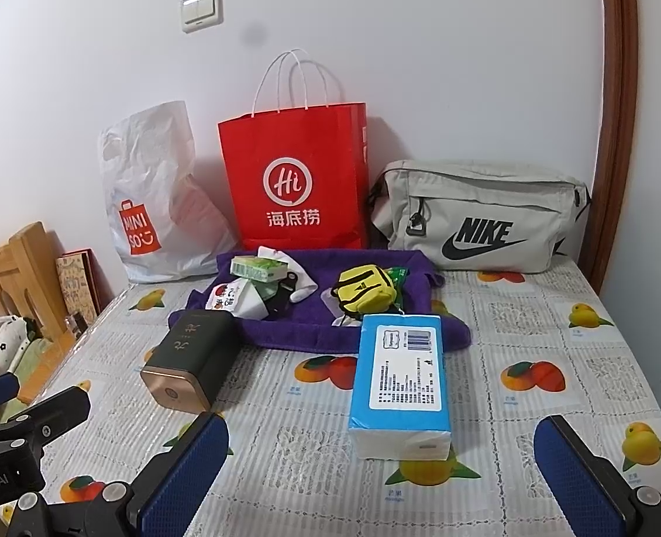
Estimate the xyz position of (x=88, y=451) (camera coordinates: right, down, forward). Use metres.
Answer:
(-0.311, 0.207, 0.328)

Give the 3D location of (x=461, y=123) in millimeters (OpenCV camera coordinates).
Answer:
(233, -279, 604)

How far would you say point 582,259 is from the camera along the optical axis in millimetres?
660

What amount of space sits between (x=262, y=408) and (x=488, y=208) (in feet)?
1.45

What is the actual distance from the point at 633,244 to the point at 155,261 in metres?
0.91

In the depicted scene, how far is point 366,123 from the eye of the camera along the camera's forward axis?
60.4 cm

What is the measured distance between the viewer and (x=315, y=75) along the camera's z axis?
1.989 feet

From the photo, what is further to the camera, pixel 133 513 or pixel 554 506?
pixel 554 506

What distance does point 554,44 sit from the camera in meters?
0.49

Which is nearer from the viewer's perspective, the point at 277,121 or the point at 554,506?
the point at 554,506

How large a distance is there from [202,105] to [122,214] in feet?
0.88

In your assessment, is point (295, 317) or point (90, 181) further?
point (90, 181)

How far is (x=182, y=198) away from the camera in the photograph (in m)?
0.57

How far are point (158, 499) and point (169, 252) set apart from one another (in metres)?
0.60

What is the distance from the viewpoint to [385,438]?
0.28 metres

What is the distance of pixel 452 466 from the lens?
28.3cm

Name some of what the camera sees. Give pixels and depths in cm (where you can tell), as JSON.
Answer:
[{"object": "tin", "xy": [190, 362], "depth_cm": 36.5}, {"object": "blue tissue pack", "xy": [400, 383], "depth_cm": 31.2}, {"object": "yellow pouch", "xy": [361, 289], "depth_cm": 50.1}, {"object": "purple towel", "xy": [316, 324]}]

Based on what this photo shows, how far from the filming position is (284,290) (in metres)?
0.54
